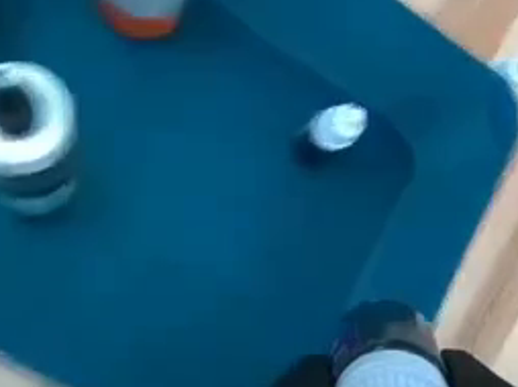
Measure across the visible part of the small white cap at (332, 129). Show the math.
Actual span ≈ 2.6 cm
Edges: (310, 137), (366, 118)
Span in pixels = sqrt((366 - 310)^2 + (137 - 118)^2) = 59 px
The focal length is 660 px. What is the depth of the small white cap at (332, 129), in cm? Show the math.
Distance = focal length * actual span / span in pixels = 660 * 2.6 / 59 = 29.1 cm
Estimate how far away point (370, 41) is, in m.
0.292
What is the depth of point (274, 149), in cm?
30.8
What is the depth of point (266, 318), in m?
0.302
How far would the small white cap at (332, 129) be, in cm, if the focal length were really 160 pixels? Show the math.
Distance = focal length * actual span / span in pixels = 160 * 2.6 / 59 = 7.1 cm
